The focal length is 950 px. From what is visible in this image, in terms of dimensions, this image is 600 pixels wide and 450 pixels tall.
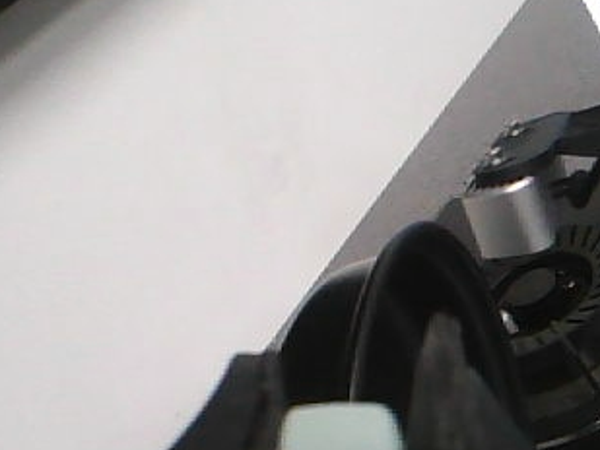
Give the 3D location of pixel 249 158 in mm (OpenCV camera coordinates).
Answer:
(-39, -52, 740)

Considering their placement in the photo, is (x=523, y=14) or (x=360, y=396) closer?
(x=360, y=396)

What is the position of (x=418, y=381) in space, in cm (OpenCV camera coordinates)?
(1.5, 2.0, 11.9)

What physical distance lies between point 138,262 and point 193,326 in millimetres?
64

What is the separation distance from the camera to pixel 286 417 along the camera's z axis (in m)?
0.104

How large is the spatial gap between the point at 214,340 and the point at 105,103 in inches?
7.33

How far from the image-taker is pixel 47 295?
2.039 feet

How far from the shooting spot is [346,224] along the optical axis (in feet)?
2.628

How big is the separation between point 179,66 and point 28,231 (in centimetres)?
17.0

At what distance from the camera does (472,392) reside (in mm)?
108

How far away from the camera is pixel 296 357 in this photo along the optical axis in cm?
17.1

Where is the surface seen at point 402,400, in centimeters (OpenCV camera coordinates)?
(2.1, 3.5, 19.2)

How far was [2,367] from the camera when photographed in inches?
23.55

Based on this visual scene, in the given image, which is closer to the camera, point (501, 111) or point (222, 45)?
point (222, 45)

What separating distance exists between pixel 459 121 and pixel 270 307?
0.266m

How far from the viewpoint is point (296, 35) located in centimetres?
78.3

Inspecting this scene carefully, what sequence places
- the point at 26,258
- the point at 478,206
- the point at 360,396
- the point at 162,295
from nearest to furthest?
1. the point at 360,396
2. the point at 478,206
3. the point at 26,258
4. the point at 162,295

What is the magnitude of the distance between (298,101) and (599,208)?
1.539 ft

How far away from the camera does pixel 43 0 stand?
639mm

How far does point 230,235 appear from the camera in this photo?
720 millimetres

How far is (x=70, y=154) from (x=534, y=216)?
0.428 m

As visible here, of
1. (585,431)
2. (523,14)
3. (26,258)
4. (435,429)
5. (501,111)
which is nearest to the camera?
(435,429)

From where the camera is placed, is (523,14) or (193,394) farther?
(523,14)
